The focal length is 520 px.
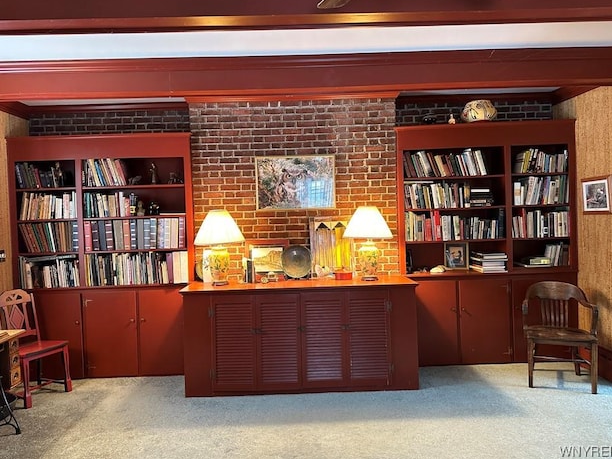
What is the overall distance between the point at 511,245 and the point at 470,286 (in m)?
0.57

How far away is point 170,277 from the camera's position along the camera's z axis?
16.6 feet

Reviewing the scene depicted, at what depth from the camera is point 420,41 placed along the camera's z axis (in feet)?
12.0

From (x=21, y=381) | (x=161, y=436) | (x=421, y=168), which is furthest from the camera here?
(x=421, y=168)

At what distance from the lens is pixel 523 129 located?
5.07 meters

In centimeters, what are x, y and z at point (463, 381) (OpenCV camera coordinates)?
(140, 135, 465)

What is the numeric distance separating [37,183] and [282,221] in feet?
7.82

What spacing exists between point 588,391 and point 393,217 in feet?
7.21

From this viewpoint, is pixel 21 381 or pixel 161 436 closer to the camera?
pixel 161 436

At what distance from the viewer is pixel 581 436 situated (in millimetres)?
3504

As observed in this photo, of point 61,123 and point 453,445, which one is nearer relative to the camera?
point 453,445

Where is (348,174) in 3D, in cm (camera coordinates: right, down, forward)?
(41, -53, 501)

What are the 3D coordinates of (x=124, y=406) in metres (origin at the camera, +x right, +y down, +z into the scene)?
(-1.49, 1.45, 4.28)

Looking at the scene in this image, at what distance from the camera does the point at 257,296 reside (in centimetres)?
439

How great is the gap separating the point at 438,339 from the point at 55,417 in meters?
3.45

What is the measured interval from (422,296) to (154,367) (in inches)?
106

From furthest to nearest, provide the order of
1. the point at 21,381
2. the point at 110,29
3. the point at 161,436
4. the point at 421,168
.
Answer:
the point at 421,168 → the point at 21,381 → the point at 161,436 → the point at 110,29

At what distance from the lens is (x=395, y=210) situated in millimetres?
5053

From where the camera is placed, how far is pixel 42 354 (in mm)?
4380

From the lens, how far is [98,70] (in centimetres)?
384

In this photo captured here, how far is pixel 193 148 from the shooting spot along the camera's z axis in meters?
4.98

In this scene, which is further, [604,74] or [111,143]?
[111,143]
